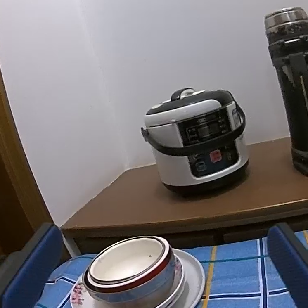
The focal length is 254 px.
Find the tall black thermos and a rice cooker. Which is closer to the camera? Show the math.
Tall black thermos: pixel (305, 94), depth ≈ 38.9 cm
Rice cooker: pixel (198, 144), depth ≈ 47.6 cm
Comparison: 38.9 < 47.6
Closer: tall black thermos
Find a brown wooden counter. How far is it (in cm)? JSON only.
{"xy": [253, 202], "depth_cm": 43.4}
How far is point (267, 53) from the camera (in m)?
0.672
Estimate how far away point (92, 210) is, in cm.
62.1
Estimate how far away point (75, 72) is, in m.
0.735
